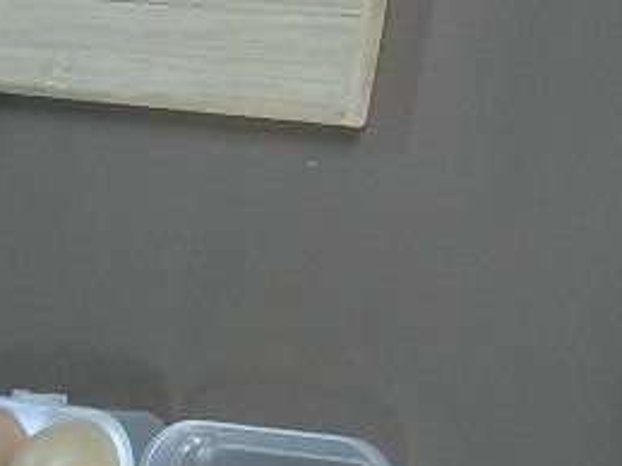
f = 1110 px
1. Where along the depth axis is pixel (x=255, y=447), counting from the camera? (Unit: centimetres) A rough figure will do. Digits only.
44
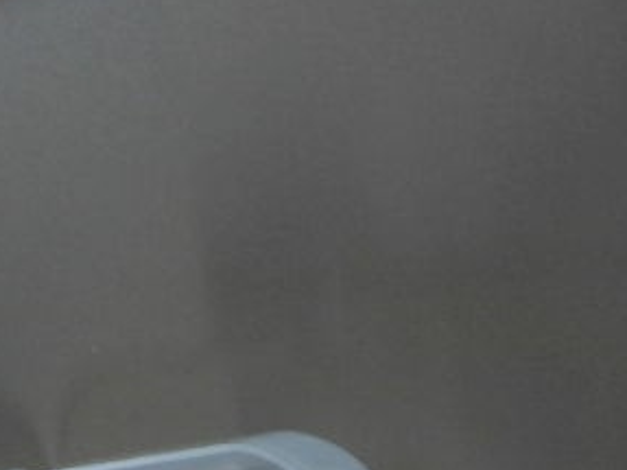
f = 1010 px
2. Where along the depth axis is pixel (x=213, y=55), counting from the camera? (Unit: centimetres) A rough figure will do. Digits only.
21
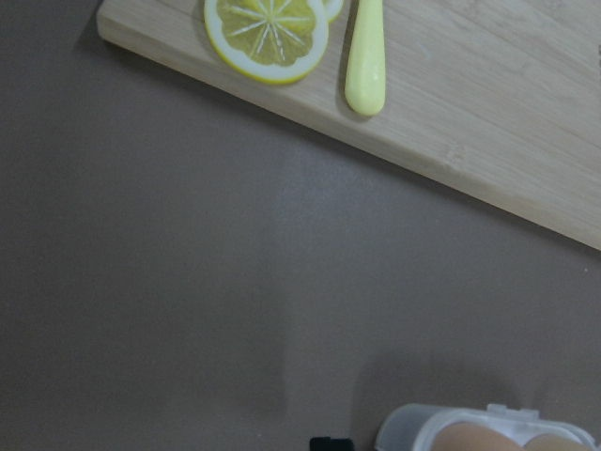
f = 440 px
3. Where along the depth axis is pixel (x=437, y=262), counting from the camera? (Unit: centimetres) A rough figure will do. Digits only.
24
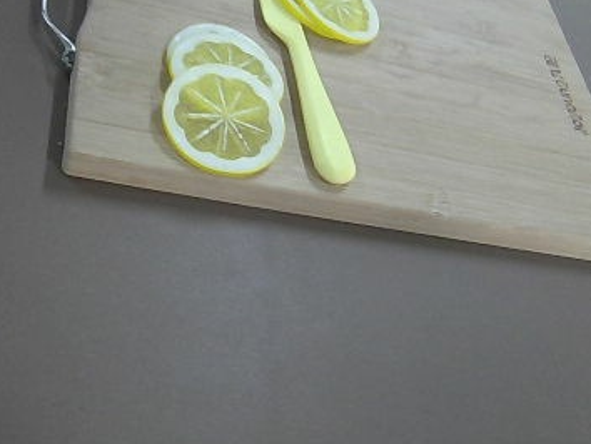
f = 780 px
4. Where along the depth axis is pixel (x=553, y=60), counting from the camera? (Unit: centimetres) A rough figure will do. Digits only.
53
